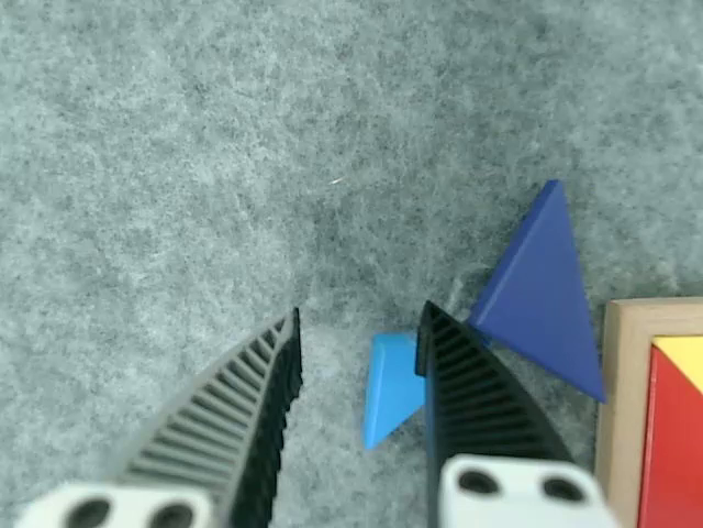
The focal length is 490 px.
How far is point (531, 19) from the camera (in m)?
0.138
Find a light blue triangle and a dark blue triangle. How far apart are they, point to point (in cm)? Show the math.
Light blue triangle: pixel (391, 385), depth ≈ 14.8 cm
Dark blue triangle: pixel (543, 286), depth ≈ 14.0 cm
Gap in the image plane ≈ 5.1 cm
Depth gap = 14.8 - 14.0 = 0.8 cm
Total distance = sqrt(gap in the image plane^2 + depth gap^2) = sqrt(5.1^2 + 0.8^2) = 5.2 cm
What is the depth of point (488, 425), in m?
0.090
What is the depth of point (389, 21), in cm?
13.8
